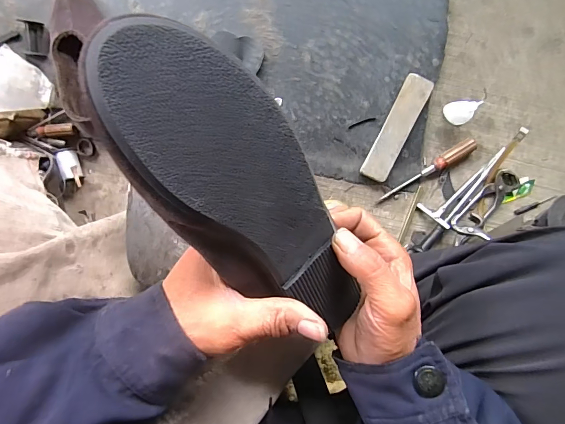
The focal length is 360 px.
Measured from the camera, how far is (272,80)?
612 mm

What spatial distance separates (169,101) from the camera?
165 mm

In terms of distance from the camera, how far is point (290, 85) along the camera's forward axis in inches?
24.31

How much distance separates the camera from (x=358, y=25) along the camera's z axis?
2.002ft

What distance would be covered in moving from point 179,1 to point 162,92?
531 millimetres

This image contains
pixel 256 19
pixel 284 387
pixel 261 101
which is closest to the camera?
pixel 261 101

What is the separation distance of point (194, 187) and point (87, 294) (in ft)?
0.556

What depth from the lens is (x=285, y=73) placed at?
0.614m

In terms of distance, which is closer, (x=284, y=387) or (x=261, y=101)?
(x=261, y=101)

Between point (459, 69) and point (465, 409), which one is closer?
point (465, 409)

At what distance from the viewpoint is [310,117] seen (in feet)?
2.047

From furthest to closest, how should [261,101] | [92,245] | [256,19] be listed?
[256,19] → [92,245] → [261,101]

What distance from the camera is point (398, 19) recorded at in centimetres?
60.8

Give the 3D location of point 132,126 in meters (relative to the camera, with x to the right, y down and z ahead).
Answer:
(-0.066, -0.037, 0.158)

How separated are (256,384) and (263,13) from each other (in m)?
0.564

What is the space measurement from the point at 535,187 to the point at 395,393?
564mm

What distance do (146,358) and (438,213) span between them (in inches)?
21.80

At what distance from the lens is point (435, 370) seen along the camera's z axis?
245mm

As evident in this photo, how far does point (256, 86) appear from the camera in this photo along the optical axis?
0.624ft

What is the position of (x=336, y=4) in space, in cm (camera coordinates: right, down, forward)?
(9.0, -34.6, 60.4)

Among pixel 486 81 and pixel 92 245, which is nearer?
pixel 92 245

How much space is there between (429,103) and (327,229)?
0.487 m

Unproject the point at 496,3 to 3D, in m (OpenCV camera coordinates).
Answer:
(0.356, -0.347, 0.603)
